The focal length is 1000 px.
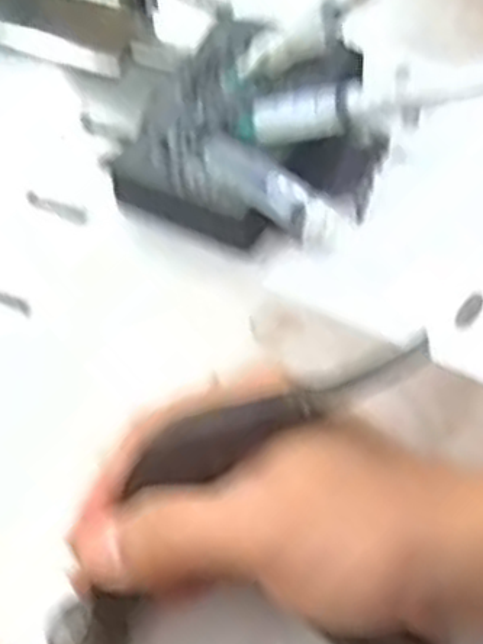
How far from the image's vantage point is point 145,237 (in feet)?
1.700

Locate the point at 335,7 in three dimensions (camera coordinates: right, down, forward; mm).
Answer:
(47, -157, 487)

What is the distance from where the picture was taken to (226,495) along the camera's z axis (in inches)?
12.78

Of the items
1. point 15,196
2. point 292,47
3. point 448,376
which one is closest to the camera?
point 448,376

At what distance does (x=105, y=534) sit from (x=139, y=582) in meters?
0.019

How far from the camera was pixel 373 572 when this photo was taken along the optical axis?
31.4 centimetres

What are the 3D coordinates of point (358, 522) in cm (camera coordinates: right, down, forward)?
(3.6, 6.0, 31.5)

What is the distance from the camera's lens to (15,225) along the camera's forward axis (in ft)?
1.854

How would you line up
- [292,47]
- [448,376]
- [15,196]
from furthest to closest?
[15,196] → [292,47] → [448,376]

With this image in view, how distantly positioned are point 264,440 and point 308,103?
0.183m

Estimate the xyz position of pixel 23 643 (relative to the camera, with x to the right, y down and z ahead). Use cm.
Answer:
(-8.0, 11.7, 39.0)

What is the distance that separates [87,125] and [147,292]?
16.3 cm

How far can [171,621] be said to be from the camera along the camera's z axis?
0.389 meters

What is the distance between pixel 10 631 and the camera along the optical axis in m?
0.393

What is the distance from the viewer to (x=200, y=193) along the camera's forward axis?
459mm

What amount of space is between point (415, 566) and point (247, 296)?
0.180m

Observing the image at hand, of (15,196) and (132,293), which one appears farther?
(15,196)

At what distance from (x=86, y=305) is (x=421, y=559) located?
0.247m

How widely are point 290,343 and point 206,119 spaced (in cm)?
12.0

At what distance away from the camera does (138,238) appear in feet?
1.707

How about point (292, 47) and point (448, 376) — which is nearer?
point (448, 376)

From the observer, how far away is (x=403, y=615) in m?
0.319
